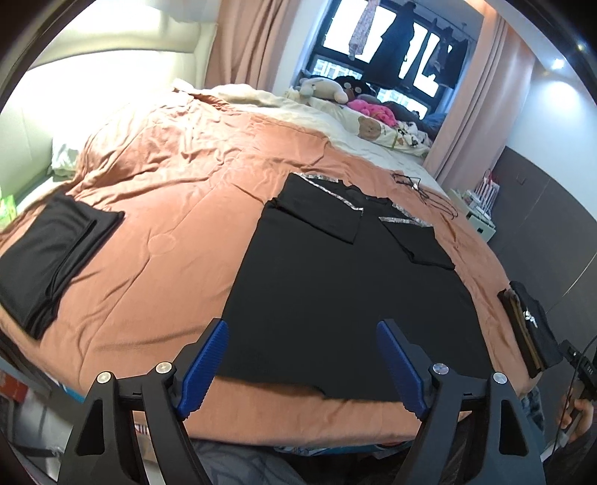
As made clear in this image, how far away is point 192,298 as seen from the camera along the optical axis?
11.50 inches

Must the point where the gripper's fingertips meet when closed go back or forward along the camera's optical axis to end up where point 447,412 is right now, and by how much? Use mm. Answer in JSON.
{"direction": "back", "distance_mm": 84}

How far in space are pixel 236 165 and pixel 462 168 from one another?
1845 millimetres

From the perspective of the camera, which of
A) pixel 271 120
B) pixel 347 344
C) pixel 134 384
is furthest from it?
pixel 271 120

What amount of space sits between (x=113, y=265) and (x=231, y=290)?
204mm

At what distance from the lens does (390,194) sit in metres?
0.776

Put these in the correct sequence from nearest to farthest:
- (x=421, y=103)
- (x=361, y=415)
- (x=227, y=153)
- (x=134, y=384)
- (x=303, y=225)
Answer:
(x=134, y=384), (x=361, y=415), (x=303, y=225), (x=227, y=153), (x=421, y=103)

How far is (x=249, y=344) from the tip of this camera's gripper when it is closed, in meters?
0.159

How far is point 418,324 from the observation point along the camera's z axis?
0.377m

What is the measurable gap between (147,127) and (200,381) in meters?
0.661

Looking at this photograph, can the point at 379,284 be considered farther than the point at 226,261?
Yes

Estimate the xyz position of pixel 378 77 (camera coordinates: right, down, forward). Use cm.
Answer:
(69.9, -162.6, 147.4)

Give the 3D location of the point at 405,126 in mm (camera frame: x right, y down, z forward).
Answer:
(864, -1088, 1500)

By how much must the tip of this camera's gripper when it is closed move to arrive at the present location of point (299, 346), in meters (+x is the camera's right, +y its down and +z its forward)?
(-0.001, 0.077, 0.150)

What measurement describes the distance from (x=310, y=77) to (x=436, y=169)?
1.314m

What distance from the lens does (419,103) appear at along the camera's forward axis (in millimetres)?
1901

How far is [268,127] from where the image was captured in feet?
2.813

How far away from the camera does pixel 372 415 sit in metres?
0.240

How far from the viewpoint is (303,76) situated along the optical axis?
1647 mm

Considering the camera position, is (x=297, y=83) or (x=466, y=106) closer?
(x=466, y=106)

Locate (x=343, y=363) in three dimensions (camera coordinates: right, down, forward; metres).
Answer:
(0.058, 0.140, 0.280)

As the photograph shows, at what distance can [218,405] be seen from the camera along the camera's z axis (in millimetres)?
202

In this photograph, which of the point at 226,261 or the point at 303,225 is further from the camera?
the point at 303,225

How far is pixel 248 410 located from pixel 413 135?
6.511 ft

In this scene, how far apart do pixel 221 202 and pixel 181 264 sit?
0.200 m

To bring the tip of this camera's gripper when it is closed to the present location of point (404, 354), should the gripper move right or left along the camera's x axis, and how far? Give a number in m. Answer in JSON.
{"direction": "right", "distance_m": 0.042}

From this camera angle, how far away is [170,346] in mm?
231
